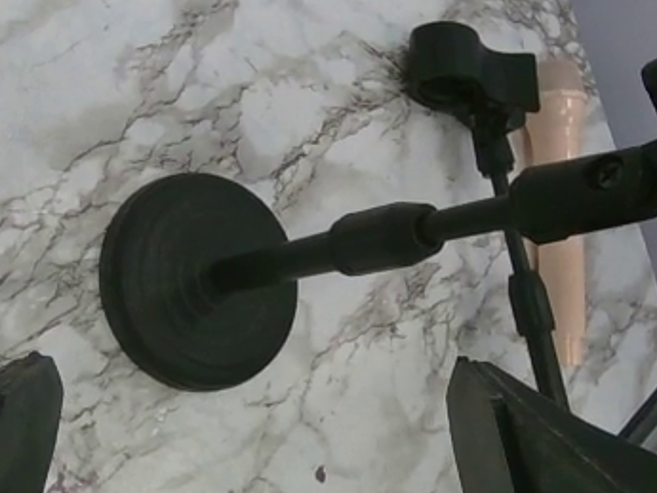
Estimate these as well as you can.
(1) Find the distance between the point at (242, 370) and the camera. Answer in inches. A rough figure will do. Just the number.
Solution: 15
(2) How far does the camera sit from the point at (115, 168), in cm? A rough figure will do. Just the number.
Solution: 36
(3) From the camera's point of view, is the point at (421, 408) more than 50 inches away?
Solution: No.
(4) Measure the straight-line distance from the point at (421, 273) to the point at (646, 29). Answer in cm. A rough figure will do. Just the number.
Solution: 36
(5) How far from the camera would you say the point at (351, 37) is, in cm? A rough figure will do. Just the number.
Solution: 49
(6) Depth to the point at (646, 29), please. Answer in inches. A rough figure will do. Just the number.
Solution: 27
